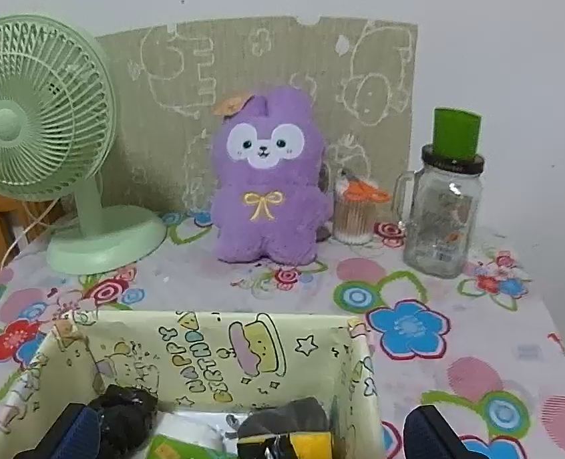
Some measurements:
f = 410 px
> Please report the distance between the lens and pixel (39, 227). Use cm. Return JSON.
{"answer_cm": 62.1}
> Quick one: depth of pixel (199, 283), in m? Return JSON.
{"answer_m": 0.448}
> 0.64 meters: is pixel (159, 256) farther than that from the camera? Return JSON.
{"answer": false}
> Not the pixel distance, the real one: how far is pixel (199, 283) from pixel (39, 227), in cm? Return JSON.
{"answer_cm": 37.3}
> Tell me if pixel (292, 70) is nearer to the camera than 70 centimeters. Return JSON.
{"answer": true}
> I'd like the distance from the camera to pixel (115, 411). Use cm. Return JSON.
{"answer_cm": 21.4}
